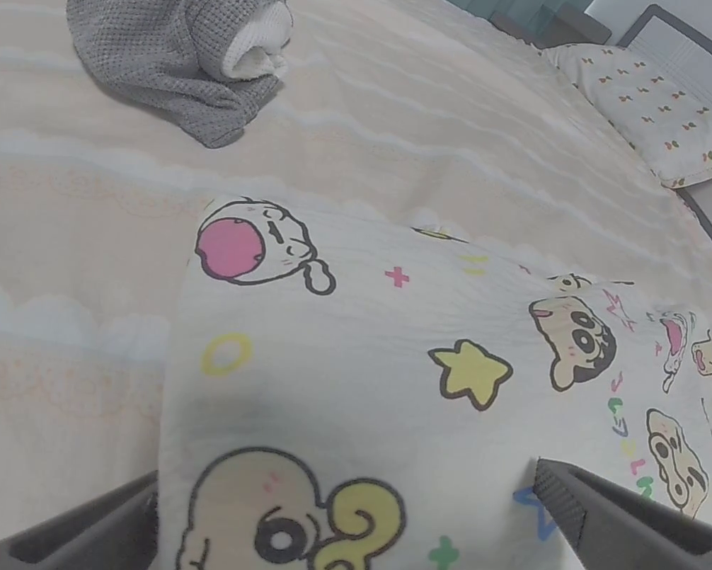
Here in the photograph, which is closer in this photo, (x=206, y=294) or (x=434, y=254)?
(x=206, y=294)

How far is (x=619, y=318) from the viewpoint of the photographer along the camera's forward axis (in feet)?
0.470

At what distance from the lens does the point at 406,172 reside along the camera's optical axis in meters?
0.211

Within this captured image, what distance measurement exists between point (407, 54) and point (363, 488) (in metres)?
0.427

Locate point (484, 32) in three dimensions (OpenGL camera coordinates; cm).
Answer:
(33.0, 65.6, -80.4)

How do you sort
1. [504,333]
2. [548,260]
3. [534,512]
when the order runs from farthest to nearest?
1. [548,260]
2. [504,333]
3. [534,512]

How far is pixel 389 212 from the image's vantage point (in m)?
0.184

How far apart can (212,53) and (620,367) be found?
0.227 meters

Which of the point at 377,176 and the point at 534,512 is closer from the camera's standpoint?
the point at 534,512

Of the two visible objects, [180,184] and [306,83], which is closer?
[180,184]

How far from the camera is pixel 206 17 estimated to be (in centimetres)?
14.2

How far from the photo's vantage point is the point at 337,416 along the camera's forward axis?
0.075 metres

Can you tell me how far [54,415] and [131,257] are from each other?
0.059 metres

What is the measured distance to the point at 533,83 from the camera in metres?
0.623

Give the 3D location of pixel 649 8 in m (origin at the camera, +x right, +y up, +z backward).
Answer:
(1.120, 1.066, -0.946)

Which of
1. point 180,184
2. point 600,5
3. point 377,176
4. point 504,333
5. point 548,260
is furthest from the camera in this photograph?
point 600,5

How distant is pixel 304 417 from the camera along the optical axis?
7.3 centimetres

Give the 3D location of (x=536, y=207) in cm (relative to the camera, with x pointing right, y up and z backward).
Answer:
(13.9, 6.0, -26.2)

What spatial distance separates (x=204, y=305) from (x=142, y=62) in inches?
5.52

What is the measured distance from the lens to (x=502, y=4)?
1.289 metres

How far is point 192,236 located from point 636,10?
1.814m

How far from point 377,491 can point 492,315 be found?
0.067 metres

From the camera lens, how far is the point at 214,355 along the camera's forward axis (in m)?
0.076
